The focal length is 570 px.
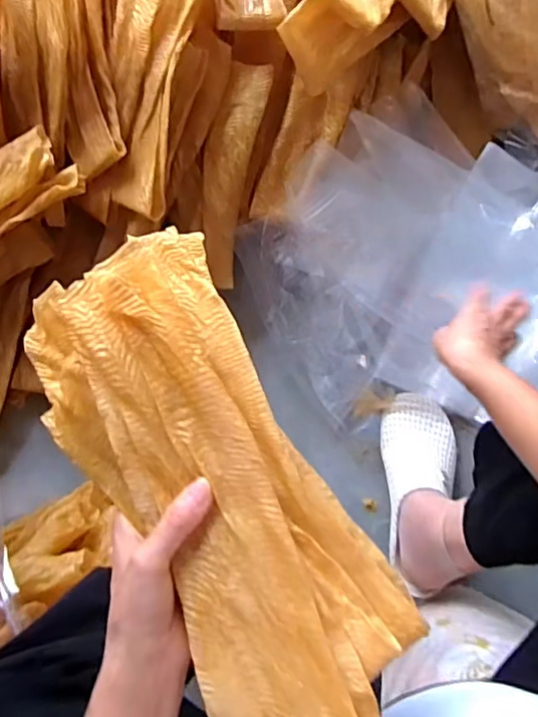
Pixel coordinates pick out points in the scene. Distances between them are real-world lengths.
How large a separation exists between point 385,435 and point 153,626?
0.46 metres

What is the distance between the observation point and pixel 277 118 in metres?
0.65

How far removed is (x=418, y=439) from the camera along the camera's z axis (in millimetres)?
734

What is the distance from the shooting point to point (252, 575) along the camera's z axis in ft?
1.16

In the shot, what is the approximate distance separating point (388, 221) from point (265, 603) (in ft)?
1.63

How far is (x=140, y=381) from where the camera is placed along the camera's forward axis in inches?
13.88

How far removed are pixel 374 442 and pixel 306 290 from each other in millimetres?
228

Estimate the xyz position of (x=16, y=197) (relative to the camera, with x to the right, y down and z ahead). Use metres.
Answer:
(-0.282, -0.181, 0.605)

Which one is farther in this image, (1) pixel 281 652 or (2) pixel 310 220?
(2) pixel 310 220

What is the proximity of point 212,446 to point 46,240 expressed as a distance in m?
0.46

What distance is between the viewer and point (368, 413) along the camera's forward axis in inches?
30.08

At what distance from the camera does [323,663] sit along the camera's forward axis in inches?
13.40

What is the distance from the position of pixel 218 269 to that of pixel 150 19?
0.28 m

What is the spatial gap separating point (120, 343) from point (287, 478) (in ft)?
0.45

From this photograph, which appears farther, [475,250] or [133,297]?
[475,250]

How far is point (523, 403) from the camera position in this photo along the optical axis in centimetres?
47.7

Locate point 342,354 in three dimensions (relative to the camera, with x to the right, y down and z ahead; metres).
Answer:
(0.093, -0.007, 0.730)

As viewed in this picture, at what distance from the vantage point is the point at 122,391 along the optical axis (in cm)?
34.8

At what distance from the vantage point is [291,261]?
2.263 feet

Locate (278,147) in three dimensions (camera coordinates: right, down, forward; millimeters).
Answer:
(11, -245, 642)

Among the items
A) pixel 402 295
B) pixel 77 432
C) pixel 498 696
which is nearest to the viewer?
pixel 77 432

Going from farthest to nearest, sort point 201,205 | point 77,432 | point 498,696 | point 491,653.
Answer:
point 201,205
point 491,653
point 498,696
point 77,432

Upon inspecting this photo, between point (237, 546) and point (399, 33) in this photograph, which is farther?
point (399, 33)
